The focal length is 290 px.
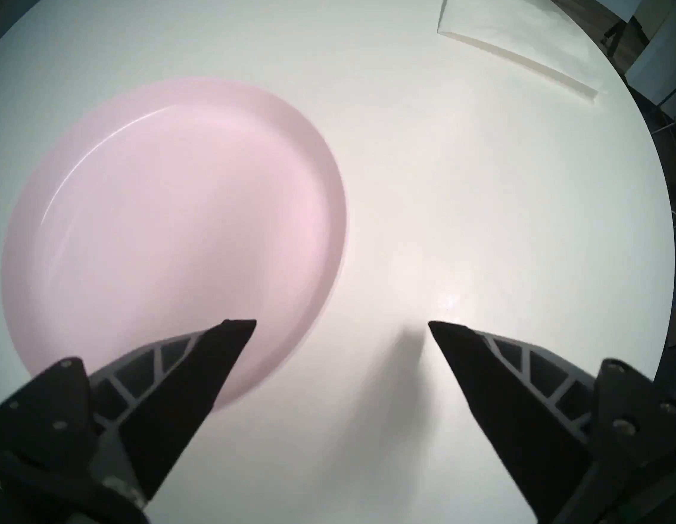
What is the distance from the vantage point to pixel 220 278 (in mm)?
139

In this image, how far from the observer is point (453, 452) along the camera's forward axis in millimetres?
121

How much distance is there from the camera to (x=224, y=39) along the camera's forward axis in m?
0.20

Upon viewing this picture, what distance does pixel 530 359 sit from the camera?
7.4 centimetres

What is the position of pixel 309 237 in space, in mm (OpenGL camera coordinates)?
(-15, 13, -150)

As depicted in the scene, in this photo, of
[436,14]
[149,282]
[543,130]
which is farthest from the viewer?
[436,14]

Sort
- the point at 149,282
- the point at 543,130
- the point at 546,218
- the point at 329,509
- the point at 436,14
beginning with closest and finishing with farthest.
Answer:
the point at 329,509, the point at 149,282, the point at 546,218, the point at 543,130, the point at 436,14

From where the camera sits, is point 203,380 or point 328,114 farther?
point 328,114

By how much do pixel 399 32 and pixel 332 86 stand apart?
0.10 m

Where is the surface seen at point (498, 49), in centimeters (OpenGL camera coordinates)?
(14.3, 18.8, -21.8)

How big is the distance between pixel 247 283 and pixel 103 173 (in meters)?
0.12

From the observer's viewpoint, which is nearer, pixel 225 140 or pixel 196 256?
pixel 196 256

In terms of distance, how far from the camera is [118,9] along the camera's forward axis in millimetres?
221

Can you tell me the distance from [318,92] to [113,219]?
0.487ft

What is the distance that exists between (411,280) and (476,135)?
4.54 inches

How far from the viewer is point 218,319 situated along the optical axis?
133mm

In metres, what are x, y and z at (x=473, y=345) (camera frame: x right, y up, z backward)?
(0.041, -0.026, -0.085)

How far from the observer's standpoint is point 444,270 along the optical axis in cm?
14.9

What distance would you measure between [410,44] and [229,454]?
0.30 meters

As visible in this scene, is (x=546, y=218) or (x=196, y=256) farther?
(x=546, y=218)

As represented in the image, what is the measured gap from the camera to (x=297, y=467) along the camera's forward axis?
0.379ft

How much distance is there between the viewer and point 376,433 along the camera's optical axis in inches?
4.81

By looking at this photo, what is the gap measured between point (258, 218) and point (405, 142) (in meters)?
0.10
